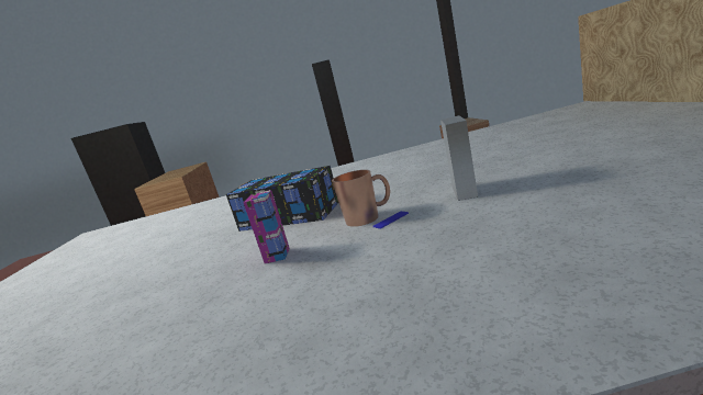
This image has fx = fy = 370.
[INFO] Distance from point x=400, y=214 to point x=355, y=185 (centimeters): 10.7cm
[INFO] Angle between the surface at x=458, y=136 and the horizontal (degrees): 90°
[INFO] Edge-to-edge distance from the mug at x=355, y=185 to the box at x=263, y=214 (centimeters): 11.8cm
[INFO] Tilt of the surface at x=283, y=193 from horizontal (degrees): 90°
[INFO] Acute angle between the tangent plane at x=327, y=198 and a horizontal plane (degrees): 90°
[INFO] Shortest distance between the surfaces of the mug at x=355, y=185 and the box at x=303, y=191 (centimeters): 6.0cm
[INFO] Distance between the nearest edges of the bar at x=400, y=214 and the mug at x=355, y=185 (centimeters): 2.2cm
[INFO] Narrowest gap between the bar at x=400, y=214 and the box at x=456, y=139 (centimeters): 9.9cm
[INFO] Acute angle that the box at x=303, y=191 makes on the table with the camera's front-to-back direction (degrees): 70°
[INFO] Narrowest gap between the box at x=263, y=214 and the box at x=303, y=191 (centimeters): 12.9cm
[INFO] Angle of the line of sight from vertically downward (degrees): 74°
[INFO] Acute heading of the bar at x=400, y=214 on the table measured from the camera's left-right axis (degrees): 38°
